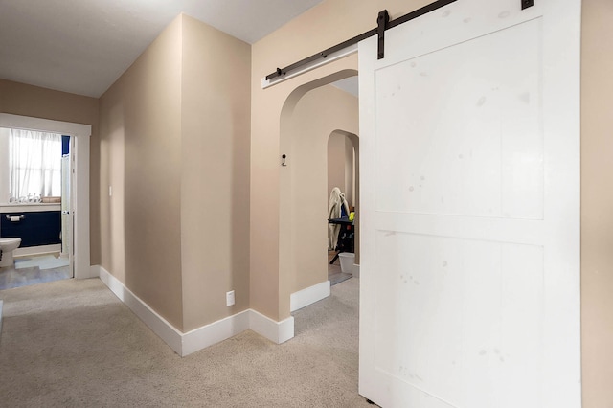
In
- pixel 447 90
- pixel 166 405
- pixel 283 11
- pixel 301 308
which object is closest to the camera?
pixel 447 90

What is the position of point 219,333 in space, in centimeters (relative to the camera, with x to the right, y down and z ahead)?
(-69, 103, 231)

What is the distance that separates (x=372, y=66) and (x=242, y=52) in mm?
1348

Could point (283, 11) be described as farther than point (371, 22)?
Yes

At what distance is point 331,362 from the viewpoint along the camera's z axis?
79.9 inches

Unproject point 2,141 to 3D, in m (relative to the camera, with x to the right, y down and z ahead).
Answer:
(-5.28, -1.09, 5.06)

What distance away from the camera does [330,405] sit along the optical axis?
1612 mm

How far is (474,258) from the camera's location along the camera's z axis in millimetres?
1271

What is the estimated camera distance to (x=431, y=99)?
138cm

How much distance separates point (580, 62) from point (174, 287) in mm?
2552

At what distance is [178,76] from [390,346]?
224cm

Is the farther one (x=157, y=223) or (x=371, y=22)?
(x=157, y=223)

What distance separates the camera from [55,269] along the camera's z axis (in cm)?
441

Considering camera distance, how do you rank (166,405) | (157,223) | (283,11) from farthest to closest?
(157,223), (283,11), (166,405)

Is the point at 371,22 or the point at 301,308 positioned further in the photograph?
the point at 301,308

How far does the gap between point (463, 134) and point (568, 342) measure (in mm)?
882

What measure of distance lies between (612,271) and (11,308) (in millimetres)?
4526

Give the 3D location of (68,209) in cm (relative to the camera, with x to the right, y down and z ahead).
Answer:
(-365, 8, 446)

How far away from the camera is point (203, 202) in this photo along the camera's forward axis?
222 centimetres

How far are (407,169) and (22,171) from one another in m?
6.81

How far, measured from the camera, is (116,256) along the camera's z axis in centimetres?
341

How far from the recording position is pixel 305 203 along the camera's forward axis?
327cm

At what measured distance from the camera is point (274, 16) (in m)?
2.11
